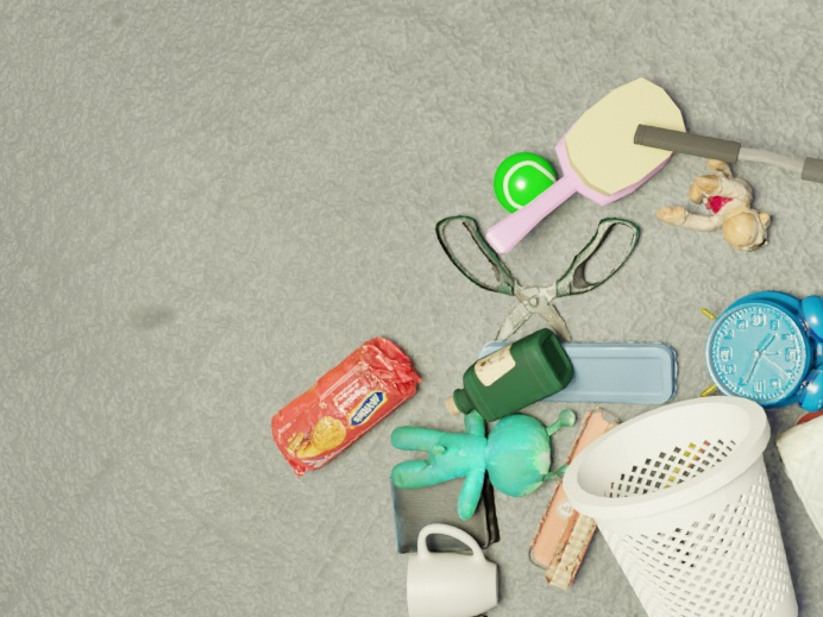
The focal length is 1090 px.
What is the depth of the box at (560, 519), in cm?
112.9
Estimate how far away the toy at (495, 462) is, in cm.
112.6
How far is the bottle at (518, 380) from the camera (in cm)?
110.5
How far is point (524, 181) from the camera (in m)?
1.082
